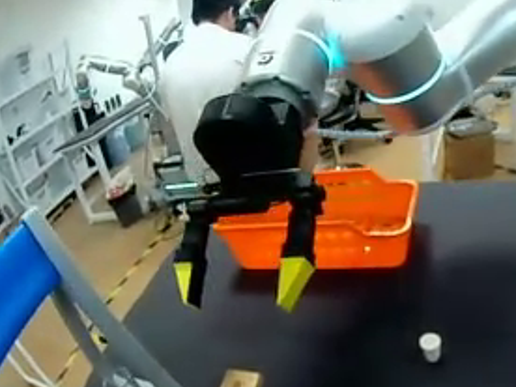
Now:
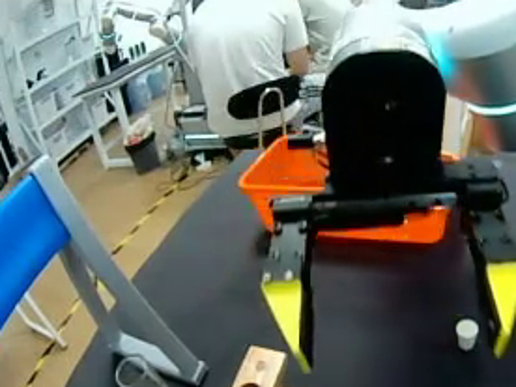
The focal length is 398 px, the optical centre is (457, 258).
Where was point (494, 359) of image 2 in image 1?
[461, 368]
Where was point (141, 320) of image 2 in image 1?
[132, 357]
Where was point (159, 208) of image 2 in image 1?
[145, 259]
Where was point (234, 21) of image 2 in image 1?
[202, 69]
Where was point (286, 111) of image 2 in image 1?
hidden
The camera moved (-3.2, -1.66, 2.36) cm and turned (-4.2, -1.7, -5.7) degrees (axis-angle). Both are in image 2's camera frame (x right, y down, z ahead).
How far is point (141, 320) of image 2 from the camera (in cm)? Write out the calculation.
In image 1: (132, 357)
Lens distortion: too large to triangulate
Estimated depth ~ 28.5 cm
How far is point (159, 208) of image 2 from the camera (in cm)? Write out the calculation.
In image 1: (145, 259)
Lens distortion: too large to triangulate
Estimated depth ~ 187.1 cm
